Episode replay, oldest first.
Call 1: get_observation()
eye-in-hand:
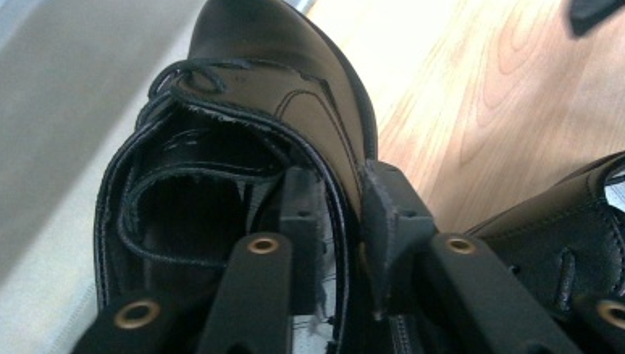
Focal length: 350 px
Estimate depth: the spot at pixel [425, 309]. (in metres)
Seen from the camera, the spot at pixel [425, 309] lies at a depth of 0.072m.
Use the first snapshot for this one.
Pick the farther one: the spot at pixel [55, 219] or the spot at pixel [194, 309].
Comparing the spot at pixel [194, 309] and the spot at pixel [55, 219], the more distant object is the spot at pixel [55, 219].
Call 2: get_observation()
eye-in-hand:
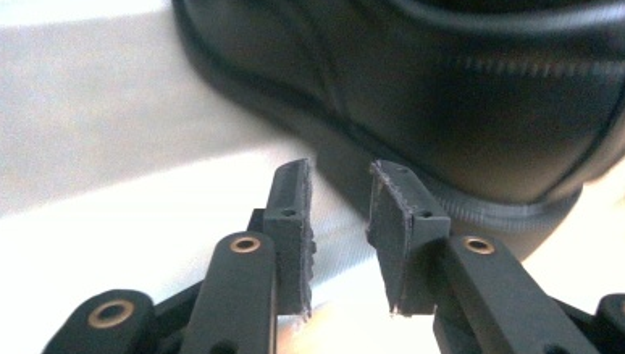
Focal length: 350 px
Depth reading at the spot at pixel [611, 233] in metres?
The camera depth at the spot at pixel [611, 233] is 0.176m.
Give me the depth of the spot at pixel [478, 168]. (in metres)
Relative to the camera, the spot at pixel [478, 168] sits at a depth of 0.102m.
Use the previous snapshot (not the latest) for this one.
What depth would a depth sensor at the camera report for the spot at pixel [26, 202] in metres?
The z-distance from the camera to the spot at pixel [26, 202] is 0.252m.
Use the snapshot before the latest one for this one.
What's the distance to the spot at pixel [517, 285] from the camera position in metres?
The spot at pixel [517, 285] sits 0.062m from the camera.
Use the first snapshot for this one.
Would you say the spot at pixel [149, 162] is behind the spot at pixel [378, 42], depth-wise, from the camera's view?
No.
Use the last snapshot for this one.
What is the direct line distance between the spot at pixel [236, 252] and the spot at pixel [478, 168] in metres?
A straight line from the spot at pixel [236, 252] to the spot at pixel [478, 168] would be 0.073m long.
